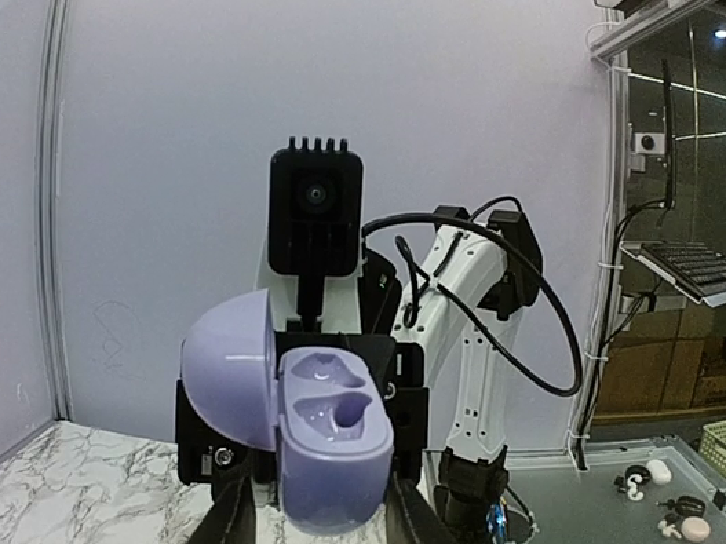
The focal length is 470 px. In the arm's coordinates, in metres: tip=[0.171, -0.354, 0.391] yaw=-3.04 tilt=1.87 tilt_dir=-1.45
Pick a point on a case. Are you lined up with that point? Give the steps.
Case: pixel (335, 449)
Spot straight below the gripper: (320, 501)
Offset right in the image ≈ 0.002 m
Offset up in the image ≈ -0.012 m, ignoring height (the point only appears above the landing spot because of the viewpoint)
Image right, in the arm's axes = (cos(yaw), sin(yaw)) = (cos(-3.04), sin(-3.04)) = (-0.995, -0.101)
Image up, in the arm's axes = (-sin(yaw), cos(yaw)) = (0.101, -0.995)
Move = offset right × image right + offset up × image up = 0.002 × (-0.995, -0.101) + (-0.012) × (0.101, -0.995) = (-0.003, 0.012) m
Goal = tip + move = (0.171, -0.354) + (-0.003, 0.012) = (0.168, -0.342) m
Distance to move = √((-0.003)² + 0.012²) = 0.012 m
Lined up (within 0.02 m)? 0.012 < 0.02, so yes
